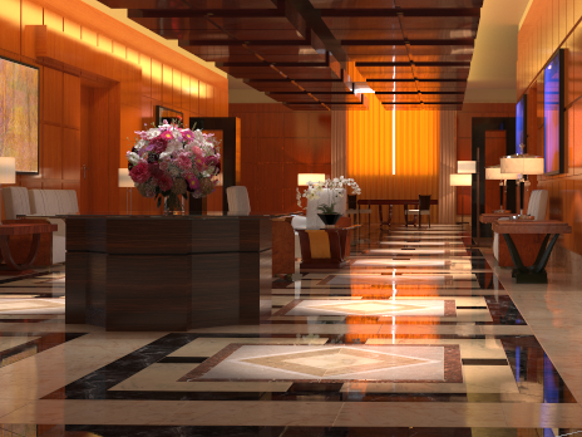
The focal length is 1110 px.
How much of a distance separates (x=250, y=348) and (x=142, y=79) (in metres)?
14.8

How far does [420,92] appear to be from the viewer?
86.4 feet

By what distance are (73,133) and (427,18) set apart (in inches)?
222

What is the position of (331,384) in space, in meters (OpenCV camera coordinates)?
(0.19, 0.76, 5.15)

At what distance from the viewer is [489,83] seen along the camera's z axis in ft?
106

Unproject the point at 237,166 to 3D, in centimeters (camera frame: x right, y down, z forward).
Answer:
(-111, -110, 2370)

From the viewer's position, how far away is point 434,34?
1648 centimetres

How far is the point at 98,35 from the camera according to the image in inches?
712

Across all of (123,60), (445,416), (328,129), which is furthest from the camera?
(328,129)

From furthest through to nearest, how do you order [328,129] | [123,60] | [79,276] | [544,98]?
[328,129] → [123,60] → [544,98] → [79,276]

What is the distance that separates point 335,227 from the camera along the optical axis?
1290cm

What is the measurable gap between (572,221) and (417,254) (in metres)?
4.74

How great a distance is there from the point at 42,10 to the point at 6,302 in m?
7.29

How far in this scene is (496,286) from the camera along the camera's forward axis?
1046 cm

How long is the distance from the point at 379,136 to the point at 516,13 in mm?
14827

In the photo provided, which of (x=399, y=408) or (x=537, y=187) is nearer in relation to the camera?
(x=399, y=408)

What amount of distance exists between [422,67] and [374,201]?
8.93m

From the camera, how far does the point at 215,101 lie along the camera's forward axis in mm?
27027

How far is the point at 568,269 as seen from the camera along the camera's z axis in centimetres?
1254

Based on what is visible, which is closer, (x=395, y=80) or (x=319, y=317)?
(x=319, y=317)

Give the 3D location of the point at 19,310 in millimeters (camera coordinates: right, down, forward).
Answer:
(-2019, 687, 8639)

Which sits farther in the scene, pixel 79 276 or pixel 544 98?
pixel 544 98

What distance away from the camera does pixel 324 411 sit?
4.53 metres
